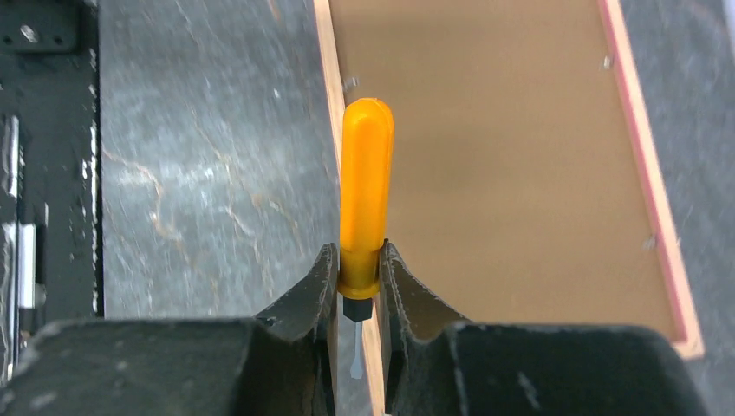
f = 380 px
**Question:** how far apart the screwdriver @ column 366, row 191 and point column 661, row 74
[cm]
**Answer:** 49 cm

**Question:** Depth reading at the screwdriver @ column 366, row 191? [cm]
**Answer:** 12 cm

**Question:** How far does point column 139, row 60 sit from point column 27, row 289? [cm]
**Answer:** 22 cm

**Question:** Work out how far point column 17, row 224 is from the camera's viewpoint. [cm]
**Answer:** 32 cm

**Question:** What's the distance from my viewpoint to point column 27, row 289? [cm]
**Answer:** 31 cm

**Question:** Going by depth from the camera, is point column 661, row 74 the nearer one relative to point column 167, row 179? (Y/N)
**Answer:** N

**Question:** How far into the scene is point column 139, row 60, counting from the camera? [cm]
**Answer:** 35 cm

